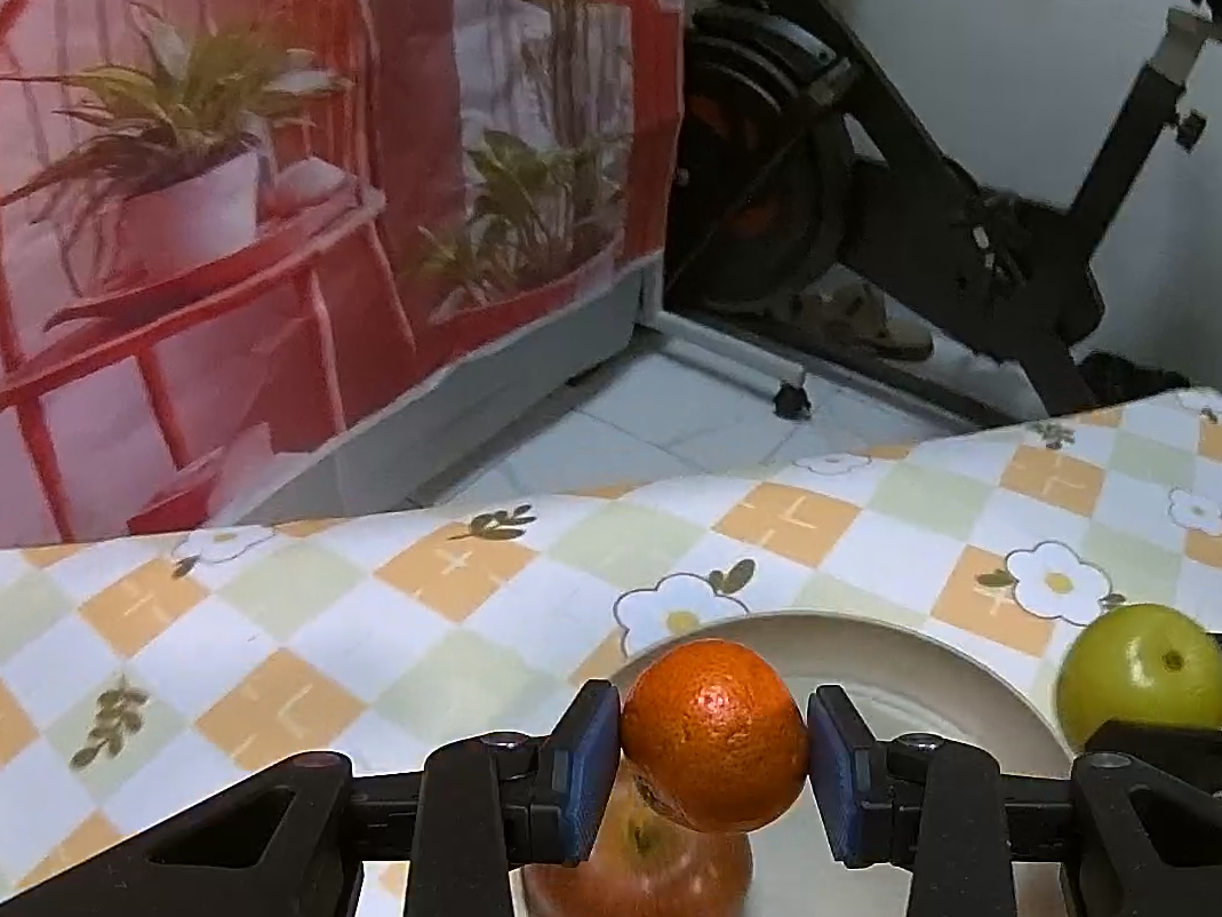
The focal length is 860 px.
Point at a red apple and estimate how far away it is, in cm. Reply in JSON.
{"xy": [653, 880], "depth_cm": 21.8}
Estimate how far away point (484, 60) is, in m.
0.827
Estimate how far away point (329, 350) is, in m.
0.828
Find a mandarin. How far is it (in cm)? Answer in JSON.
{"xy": [716, 736], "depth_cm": 14.4}
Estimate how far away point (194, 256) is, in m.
0.640
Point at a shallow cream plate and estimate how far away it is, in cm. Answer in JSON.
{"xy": [907, 679], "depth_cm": 32.2}
